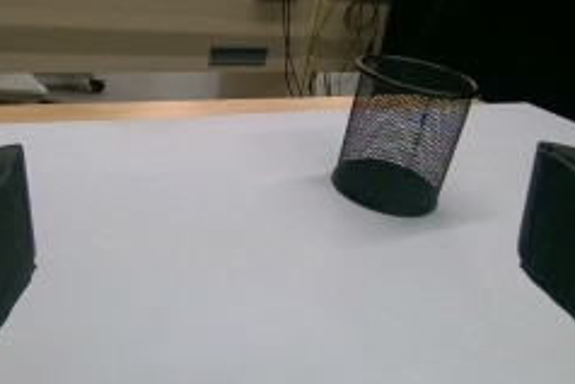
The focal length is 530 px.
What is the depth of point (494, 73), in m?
1.64
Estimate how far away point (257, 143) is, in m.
0.47
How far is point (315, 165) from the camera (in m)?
0.45
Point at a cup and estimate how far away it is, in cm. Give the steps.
Pixel: (414, 95)
Edge pixels: (348, 123), (453, 149)
Size in pixels = √((453 − 348)² + (149 − 123)²) = 108 px
Real size ≈ 7.5 cm
Depth = focal length × real size / size in pixels = 530 × 7.5 / 108 = 36.8 cm
